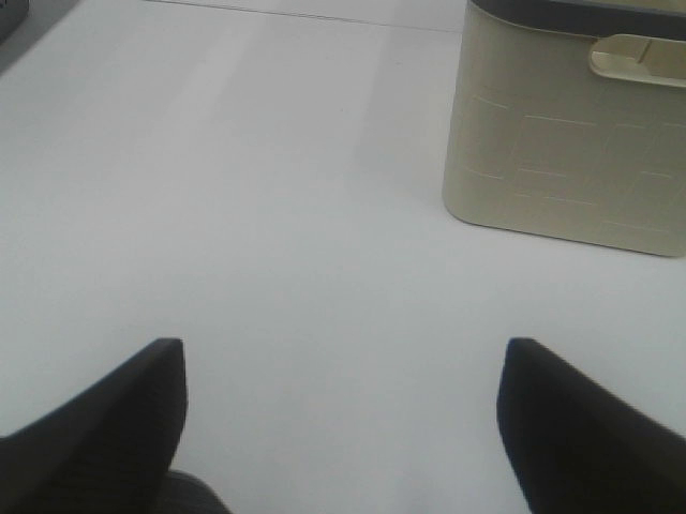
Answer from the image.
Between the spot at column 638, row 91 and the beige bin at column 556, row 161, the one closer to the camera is the spot at column 638, row 91.
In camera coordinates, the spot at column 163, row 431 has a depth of 105 mm.
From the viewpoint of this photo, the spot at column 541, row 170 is 396 mm away.
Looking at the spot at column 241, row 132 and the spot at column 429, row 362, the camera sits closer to the spot at column 429, row 362.
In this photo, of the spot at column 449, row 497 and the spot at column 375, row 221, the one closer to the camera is the spot at column 449, row 497.
